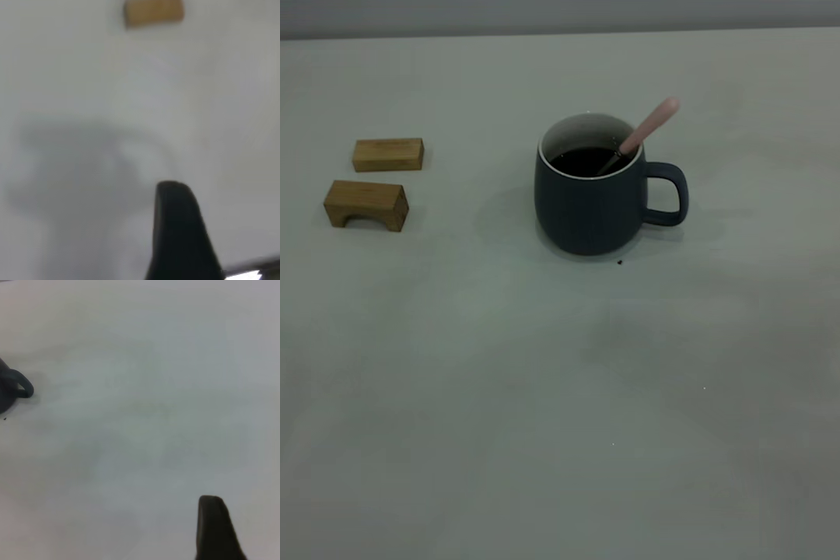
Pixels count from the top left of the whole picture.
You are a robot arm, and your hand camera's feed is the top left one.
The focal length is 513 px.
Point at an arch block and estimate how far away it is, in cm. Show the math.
Position in the image: (153, 8)
Opposite edges: (124, 13), (183, 5)
Size in the image = √((183 − 124)² + (13 − 5)²) = 60 px
True size ≈ 6.4 cm
Distance = focal length × true size ÷ size in the image = 513 × 6.4 ÷ 60 = 54.7 cm
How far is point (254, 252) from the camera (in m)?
0.554
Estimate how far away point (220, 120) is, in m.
0.571
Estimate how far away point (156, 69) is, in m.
0.581
